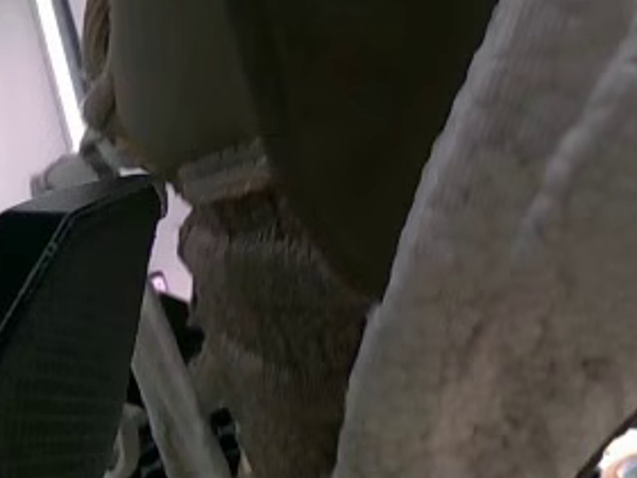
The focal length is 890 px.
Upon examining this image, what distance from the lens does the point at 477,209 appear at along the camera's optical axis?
0.076 m

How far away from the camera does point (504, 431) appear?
90mm

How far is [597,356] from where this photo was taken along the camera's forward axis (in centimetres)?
8.7

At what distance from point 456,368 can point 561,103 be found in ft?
0.087

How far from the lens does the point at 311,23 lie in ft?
0.283

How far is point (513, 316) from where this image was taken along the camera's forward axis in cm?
8.2

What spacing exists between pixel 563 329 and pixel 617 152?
1.9cm

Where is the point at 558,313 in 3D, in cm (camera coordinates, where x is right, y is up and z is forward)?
(2.3, -0.7, 8.3)

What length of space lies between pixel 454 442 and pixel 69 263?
40mm

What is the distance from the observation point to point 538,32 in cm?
7.2

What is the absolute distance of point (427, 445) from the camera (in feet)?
0.280

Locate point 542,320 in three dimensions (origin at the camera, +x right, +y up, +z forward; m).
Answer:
(0.021, -0.008, 0.083)

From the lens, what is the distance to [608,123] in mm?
74

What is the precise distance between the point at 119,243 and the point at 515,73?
0.043 metres

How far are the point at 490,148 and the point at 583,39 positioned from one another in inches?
0.48

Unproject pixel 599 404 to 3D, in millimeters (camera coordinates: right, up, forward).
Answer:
(29, -17, 91)

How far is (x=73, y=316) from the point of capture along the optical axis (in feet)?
0.264
